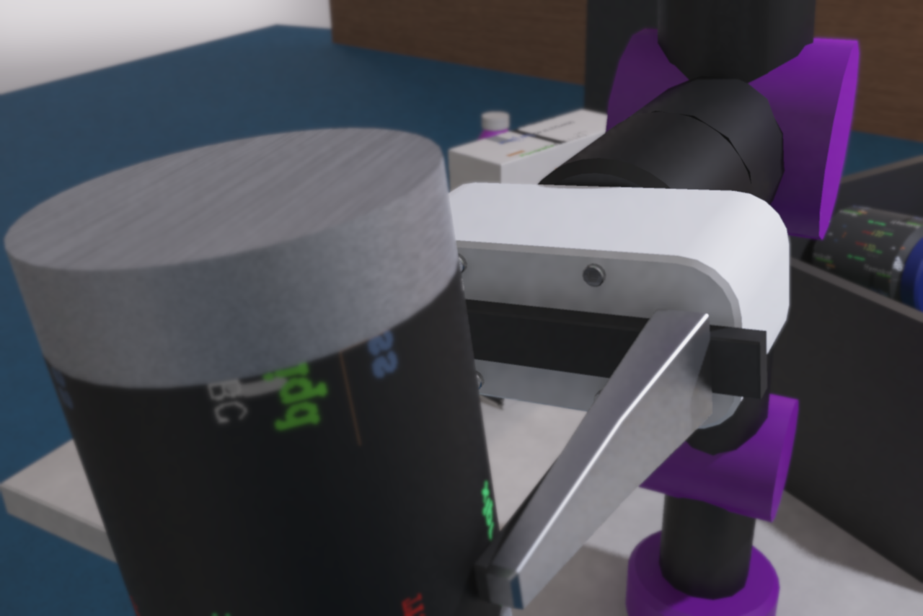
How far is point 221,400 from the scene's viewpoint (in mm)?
110

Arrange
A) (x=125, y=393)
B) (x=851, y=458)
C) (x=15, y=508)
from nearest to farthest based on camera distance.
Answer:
(x=125, y=393) < (x=851, y=458) < (x=15, y=508)

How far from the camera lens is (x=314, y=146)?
14.5cm

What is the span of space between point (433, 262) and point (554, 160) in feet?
2.07

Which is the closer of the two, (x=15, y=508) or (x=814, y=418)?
(x=814, y=418)

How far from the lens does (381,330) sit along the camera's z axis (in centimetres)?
11.6

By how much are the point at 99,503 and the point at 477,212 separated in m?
0.13

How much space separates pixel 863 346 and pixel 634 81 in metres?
0.35

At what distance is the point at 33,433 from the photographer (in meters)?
2.06

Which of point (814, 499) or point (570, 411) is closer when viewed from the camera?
point (814, 499)

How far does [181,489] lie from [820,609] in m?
0.56

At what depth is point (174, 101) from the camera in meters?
4.72

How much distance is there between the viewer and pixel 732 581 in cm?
53.9

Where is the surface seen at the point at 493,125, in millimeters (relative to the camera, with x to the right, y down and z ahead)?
(36, -203, 1054)

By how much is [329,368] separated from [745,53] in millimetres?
236

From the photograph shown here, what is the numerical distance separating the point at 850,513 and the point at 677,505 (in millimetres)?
180

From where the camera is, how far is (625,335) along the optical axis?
7.71 inches

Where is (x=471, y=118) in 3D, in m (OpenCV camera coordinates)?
(0.047, -0.856, 4.281)

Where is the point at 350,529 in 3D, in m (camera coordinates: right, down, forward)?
(-0.014, 0.028, 0.121)

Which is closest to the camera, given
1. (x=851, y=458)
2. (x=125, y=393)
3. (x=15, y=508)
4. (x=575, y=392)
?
(x=125, y=393)

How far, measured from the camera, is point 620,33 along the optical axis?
2.49 m

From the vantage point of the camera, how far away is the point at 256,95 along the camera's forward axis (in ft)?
15.70
